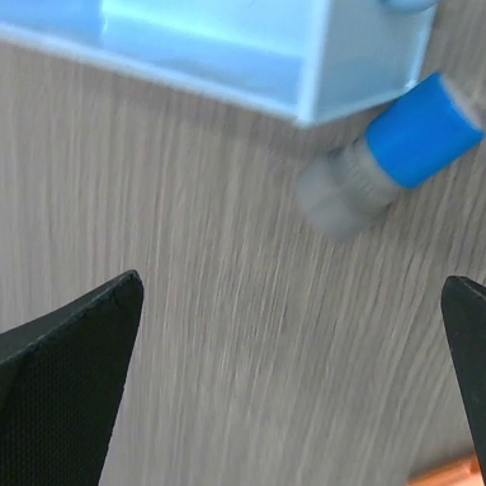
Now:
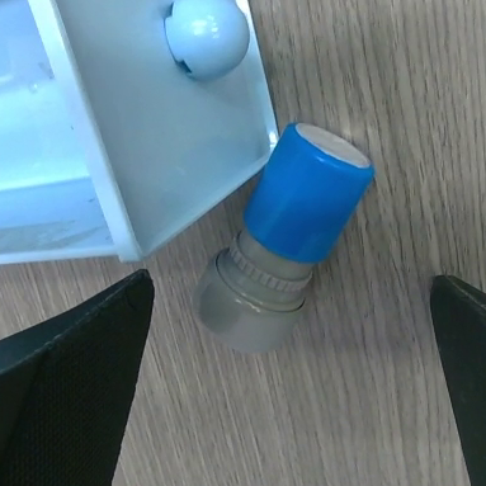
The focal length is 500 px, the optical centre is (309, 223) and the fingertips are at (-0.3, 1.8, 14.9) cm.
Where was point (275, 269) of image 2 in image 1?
[376, 180]
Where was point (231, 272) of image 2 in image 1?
[339, 168]
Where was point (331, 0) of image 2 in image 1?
out of view
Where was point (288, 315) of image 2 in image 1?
[365, 217]
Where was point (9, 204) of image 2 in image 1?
[185, 44]
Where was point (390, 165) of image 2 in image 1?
out of view
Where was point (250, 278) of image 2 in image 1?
[352, 179]
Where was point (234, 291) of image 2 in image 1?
[335, 184]
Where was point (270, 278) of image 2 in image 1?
[368, 184]
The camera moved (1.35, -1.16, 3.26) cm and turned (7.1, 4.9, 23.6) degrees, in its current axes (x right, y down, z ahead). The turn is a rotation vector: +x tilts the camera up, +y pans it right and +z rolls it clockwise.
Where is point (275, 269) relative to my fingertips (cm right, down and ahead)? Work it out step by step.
In image 1: (376, 180)
Lens distortion: small
Corrected for the turn = (376, 180) rotated by (-7.1, -4.9, -23.6) degrees = (324, 226)
Shift in x = 324 − 275 = 49 px
Pixels from centre = 324 − 309 = 15 px
Depth = (focal length × move right − pixels from centre × move ahead) ÷ shift = (500 × 1.35 − 15 × 3.26) ÷ 49 = (675 − 48.9) ÷ 49 = 626.1 ÷ 49 = 12.8 cm
Right of the camera = (x − centre x) × depth ÷ focal length = (275 − 309) × 12.8 ÷ 500 = -0.9 cm
Down from the camera = (y − centre y) × depth ÷ focal length = (269 − 223) × 12.8 ÷ 500 = 1.2 cm
Offset = (right, down, depth) − fingertips = (-0.9, 1.2, 12.8) − (-0.3, 1.8, 14.9) = (-0.6, -0.6, -2.1) cm
Would the fingertips close on that exact spot? no
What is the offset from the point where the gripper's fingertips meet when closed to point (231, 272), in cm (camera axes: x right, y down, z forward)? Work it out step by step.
In image 1: (339, 168)
Lens distortion: small
Corrected for the turn = (339, 168) rotated by (-7.1, -4.9, -23.6) degrees = (285, 230)
Shift in x = 285 − 231 = 54 px
Pixels from centre = 285 − 309 = -24 px
Depth = (focal length × move right − pixels from centre × move ahead) ÷ shift = (500 × 1.35 − (-24) × 3.26) ÷ 54 = (675 − (-78.24)) ÷ 54 = 753.24 ÷ 54 = 13.9 cm
Right of the camera = (x − centre x) × depth ÷ focal length = (231 − 309) × 13.9 ÷ 500 = -2.2 cm
Down from the camera = (y − centre y) × depth ÷ focal length = (272 − 223) × 13.9 ÷ 500 = 1.4 cm
Offset = (right, down, depth) − fingertips = (-2.2, 1.4, 13.9) − (-0.3, 1.8, 14.9) = (-1.9, -0.4, -1.0) cm
Would the fingertips close on that exact spot? maybe
